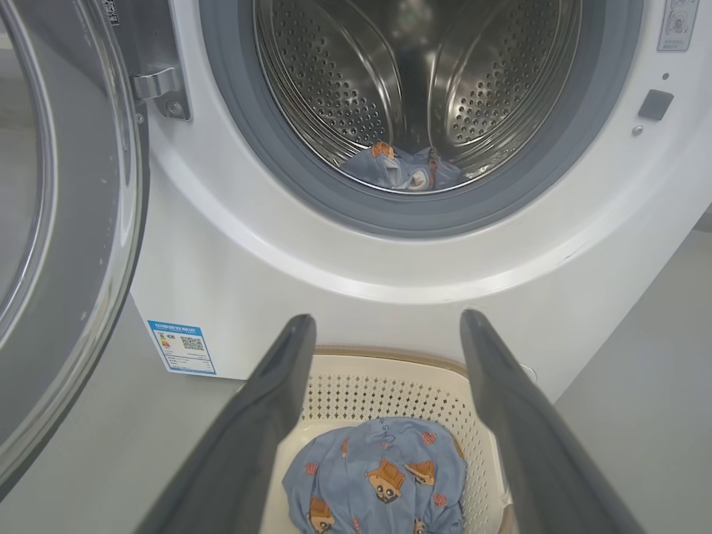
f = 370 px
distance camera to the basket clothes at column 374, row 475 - 41.8 centimeters
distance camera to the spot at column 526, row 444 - 6.6 centimeters
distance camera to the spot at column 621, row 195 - 30.7 centimeters
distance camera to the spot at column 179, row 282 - 42.1 centimeters
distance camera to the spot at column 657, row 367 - 61.2 centimeters
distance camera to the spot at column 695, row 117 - 25.1 centimeters
